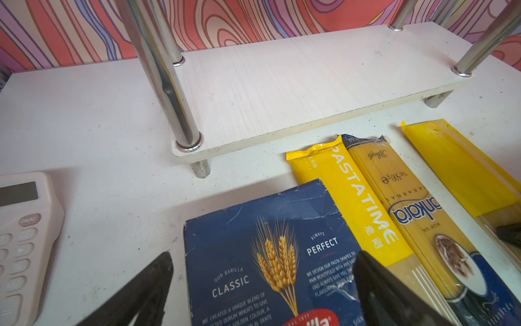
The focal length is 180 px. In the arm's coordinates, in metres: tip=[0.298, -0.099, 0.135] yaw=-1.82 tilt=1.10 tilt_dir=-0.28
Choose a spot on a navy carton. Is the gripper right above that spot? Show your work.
Navy carton: pixel (254, 240)
Spot straight below the gripper: (256, 277)
Error right in the picture ≈ -0.003 m
Error up in the picture ≈ 0.026 m
Picture right, in the arm's axes = (cos(yaw), sin(yaw)) = (cos(-1.82), sin(-1.82)) = (-0.247, -0.969)
Picture up, in the arm's axes = (-sin(yaw), cos(yaw)) = (0.969, -0.247)
Move = error right × picture right + error up × picture up = -0.003 × (-0.247, -0.969) + 0.026 × (0.969, -0.247) = (0.026, -0.004) m
Goal = tip + move = (0.298, -0.099) + (0.026, -0.004) = (0.324, -0.103) m
Distance to move = √(0.026² + (-0.004)²) = 0.026 m
Lined up (within 0.02 m)? 0.026 ≥ 0.02, so no
